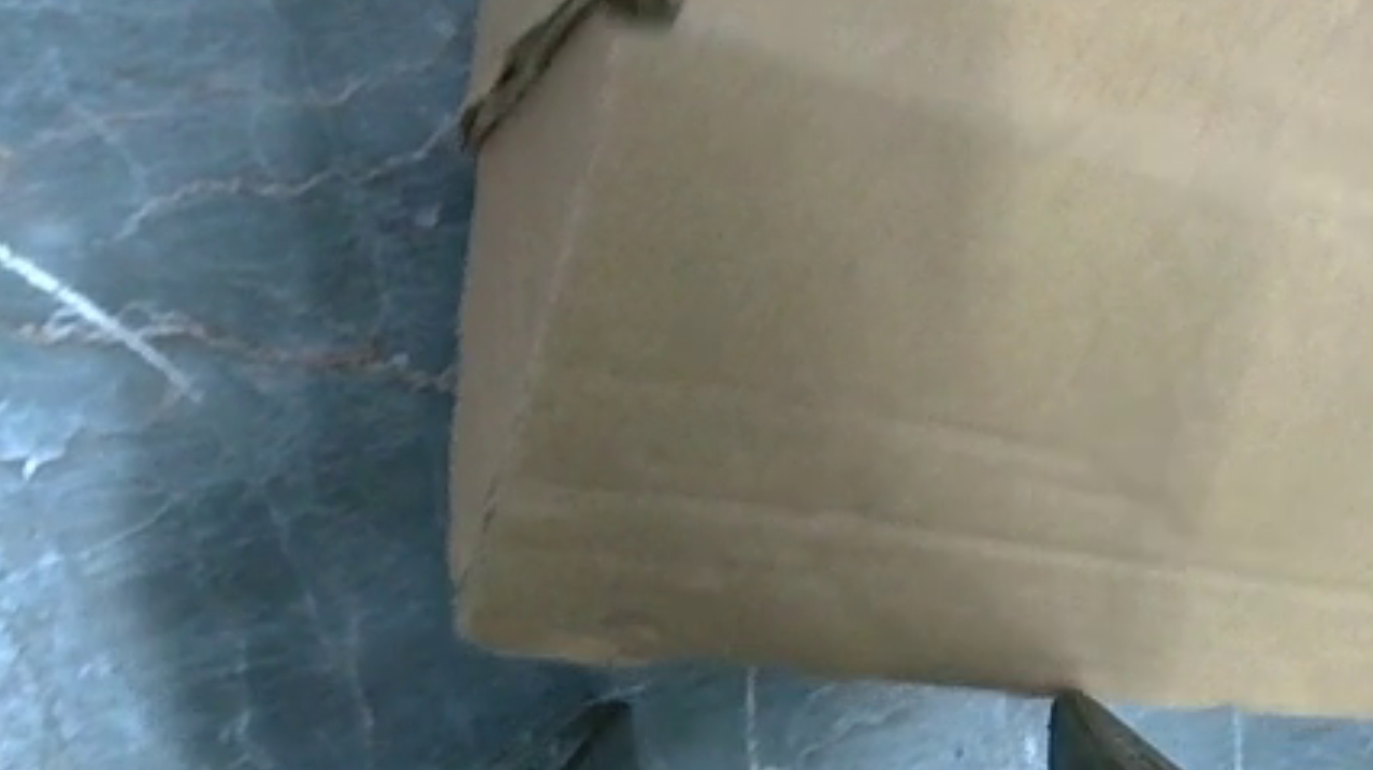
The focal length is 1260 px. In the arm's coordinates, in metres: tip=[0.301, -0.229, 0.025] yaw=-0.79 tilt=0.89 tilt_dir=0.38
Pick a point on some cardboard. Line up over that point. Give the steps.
Cardboard: pixel (1171, 249)
Where the gripper would land: (779, 710)
Gap right in the picture ≈ 0.017 m
Gap up in the picture ≈ 0.052 m
Picture right, in the arm's axes = (cos(yaw), sin(yaw)) = (cos(-0.79), sin(-0.79)) = (0.704, -0.710)
Picture up, in the arm's axes = (-sin(yaw), cos(yaw)) = (0.710, 0.704)
Move = gap right * picture right + gap up * picture up = 0.017 * (0.704, -0.710) + 0.052 * (0.710, 0.704) = (0.049, 0.025) m
New position = tip + move = (0.301, -0.229) + (0.049, 0.025) = (0.350, -0.204) m
Length of the move = sqrt(0.049^2 + 0.025^2) = 0.055 m
Lined up before the move (within 0.02 m)? 0.055 >= 0.02, so no
